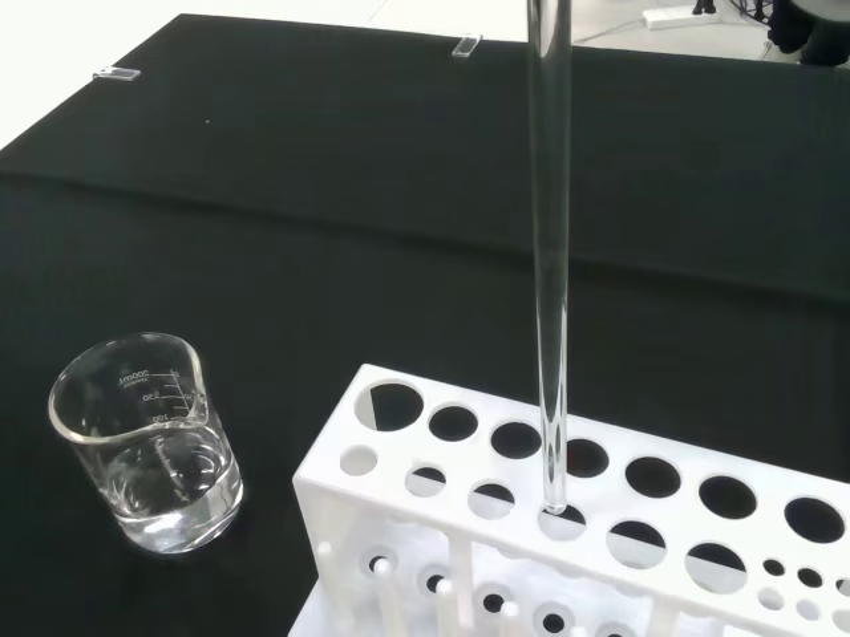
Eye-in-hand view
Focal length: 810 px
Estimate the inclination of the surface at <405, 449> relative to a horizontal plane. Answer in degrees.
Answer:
1
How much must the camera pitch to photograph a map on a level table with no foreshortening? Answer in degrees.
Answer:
48
